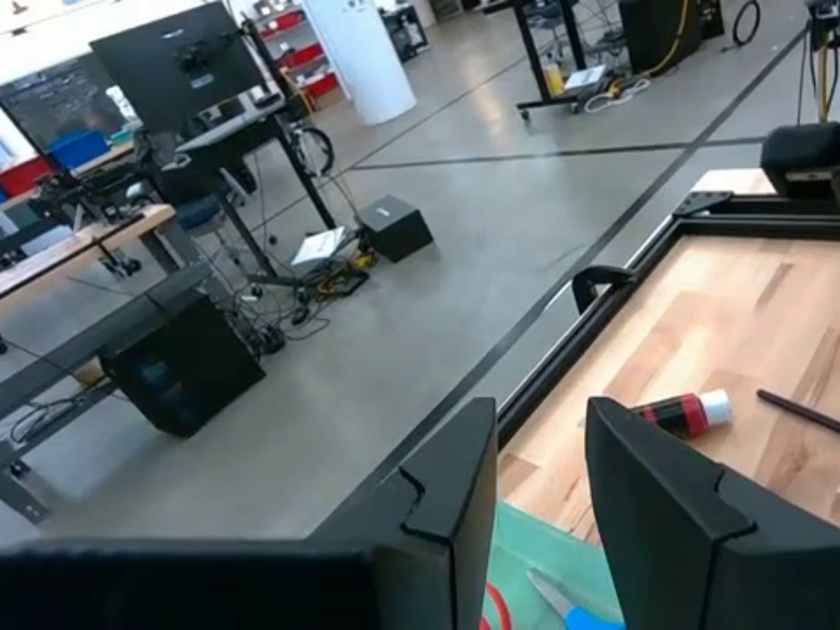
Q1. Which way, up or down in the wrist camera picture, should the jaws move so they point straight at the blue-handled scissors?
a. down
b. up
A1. a

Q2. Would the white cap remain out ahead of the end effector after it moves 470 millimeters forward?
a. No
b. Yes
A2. a

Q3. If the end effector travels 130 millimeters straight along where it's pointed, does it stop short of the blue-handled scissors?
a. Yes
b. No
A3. a

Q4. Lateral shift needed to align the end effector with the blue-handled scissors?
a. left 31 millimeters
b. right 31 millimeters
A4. b

